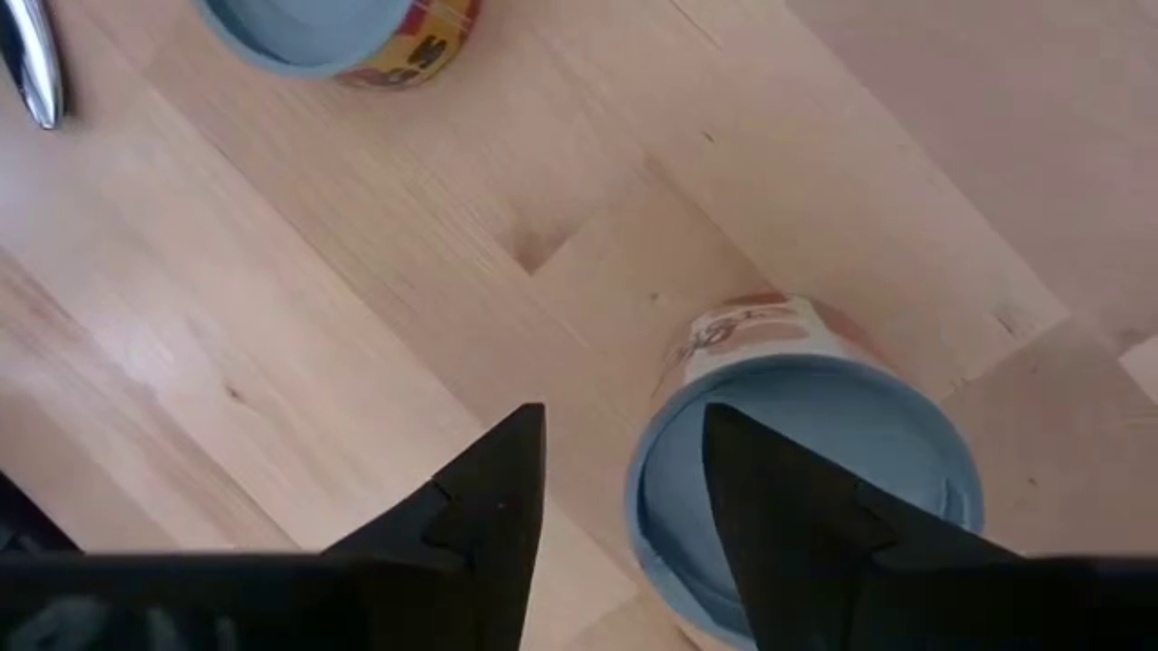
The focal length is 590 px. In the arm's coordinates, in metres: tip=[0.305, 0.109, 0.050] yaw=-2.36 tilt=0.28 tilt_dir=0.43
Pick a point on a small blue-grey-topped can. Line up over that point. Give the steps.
Small blue-grey-topped can: at (778, 358)
Going straight down, the gripper lands at: (645, 401)
Offset right in the picture ≈ 0.025 m
Offset up in the picture ≈ 0.014 m
Picture right, in the arm's axes = (cos(yaw), sin(yaw)) = (cos(-2.36), sin(-2.36)) = (-0.710, -0.704)
Picture up, in the arm's axes = (-sin(yaw), cos(yaw)) = (0.704, -0.710)
Move = offset right · picture right + offset up · picture up = 0.025 · (-0.710, -0.704) + 0.014 · (0.704, -0.710) = (-0.008, -0.028) m
Goal = tip + move = (0.305, 0.109) + (-0.008, -0.028) = (0.297, 0.081) m
Distance to move = √((-0.008)² + (-0.028)²) = 0.029 m
Lined up before moving (within 0.02 m)? 0.029 ≥ 0.02, so no
